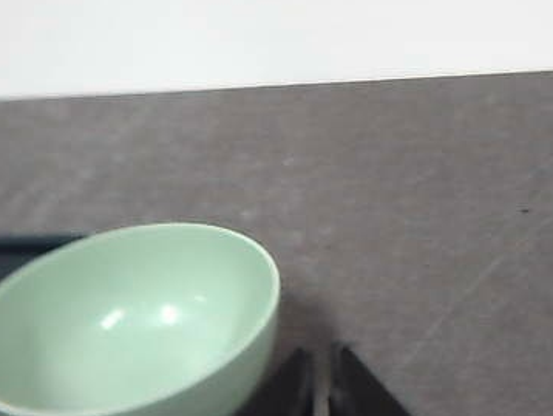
[request] Estimate how far from the lens the green bowl at (119, 339) is. Give it in inches. Return JSON.
[reply] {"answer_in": 14.7}
[request] Estimate how far from the lens pixel (519, 413) is. Give it in inches. Return JSON.
[reply] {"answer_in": 11.7}
[request] Estimate how far from the lens pixel (357, 144) is. Give it in inches. Return JSON.
[reply] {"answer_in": 22.7}
[request] Estimate how far from the lens pixel (329, 269) is. Give it in inches. Return JSON.
[reply] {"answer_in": 16.4}
